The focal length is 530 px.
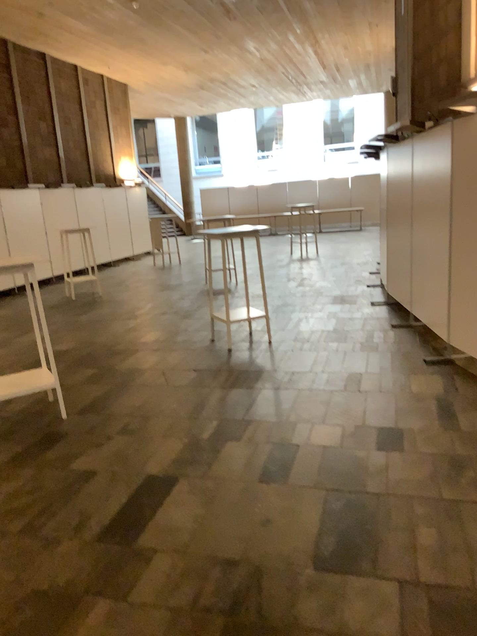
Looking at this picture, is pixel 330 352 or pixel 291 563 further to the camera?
pixel 330 352

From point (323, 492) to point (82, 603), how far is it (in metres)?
1.26

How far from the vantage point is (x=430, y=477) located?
279 centimetres

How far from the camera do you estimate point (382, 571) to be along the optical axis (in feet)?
6.95

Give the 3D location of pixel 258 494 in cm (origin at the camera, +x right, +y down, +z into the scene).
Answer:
(11, 95, 274)

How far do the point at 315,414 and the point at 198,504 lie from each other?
49.8 inches

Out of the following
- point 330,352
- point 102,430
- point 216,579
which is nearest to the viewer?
point 216,579

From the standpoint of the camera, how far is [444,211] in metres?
4.38

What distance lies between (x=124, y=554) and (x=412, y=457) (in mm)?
1657

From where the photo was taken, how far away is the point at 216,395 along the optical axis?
420 cm

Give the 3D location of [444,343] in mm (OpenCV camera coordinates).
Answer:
(1810, 278, 4613)

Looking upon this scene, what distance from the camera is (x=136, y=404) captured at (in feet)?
13.5

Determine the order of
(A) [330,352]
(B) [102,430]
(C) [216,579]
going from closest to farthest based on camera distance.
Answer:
(C) [216,579], (B) [102,430], (A) [330,352]

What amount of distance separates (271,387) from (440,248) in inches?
74.7

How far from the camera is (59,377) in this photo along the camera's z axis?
4.77 m

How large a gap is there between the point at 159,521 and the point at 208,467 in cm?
55

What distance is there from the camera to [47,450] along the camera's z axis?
347cm

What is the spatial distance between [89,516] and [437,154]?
3856mm

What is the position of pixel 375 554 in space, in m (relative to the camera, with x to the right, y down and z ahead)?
(0.58, 1.02, 2.22)

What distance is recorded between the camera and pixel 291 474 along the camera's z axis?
292 cm

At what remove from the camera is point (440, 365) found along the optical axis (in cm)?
445

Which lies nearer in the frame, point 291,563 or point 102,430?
point 291,563
